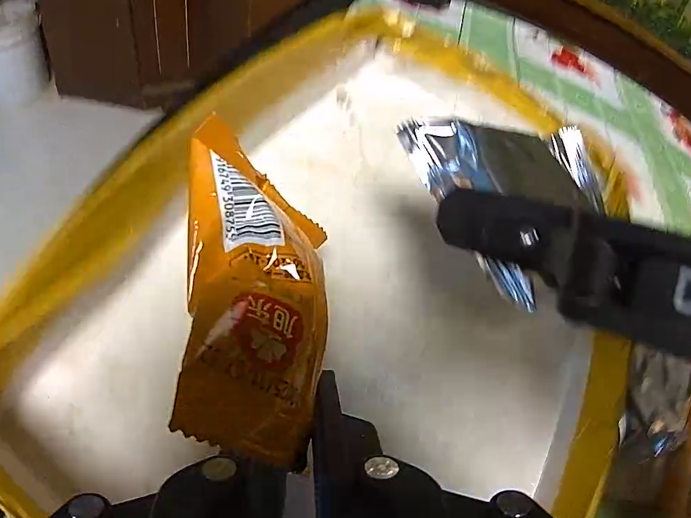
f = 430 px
### Suppose I rotate this shot 90° clockwise to make it portrait. Will the orange packet located at (254, 266) sit lower or higher in the frame than the silver packet located at (452, 153)?
Higher

### Say someone nudges the silver packet located at (452, 153) straight away from the middle of the picture. Would it slide left or right?
Right

